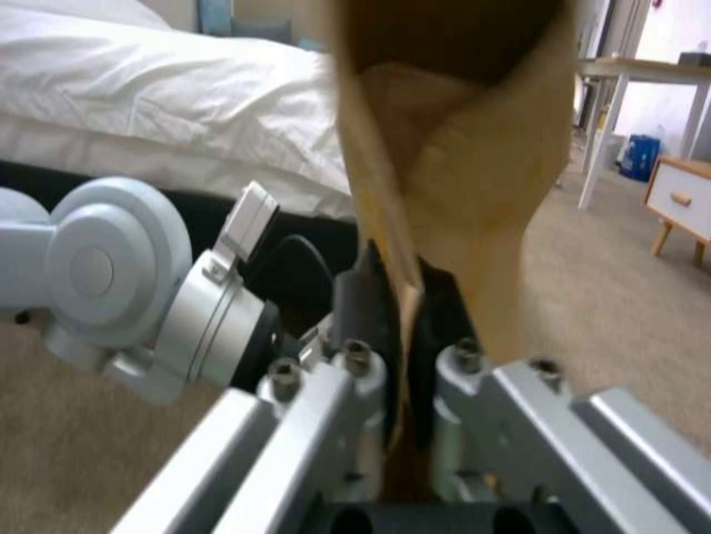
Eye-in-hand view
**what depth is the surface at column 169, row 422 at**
about 74.7 centimetres

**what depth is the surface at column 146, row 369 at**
about 28.1 centimetres

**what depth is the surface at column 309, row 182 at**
about 71.6 centimetres

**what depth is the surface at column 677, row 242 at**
about 209.9 centimetres

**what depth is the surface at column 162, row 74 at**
about 69.1 centimetres

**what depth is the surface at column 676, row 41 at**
about 344.8 centimetres

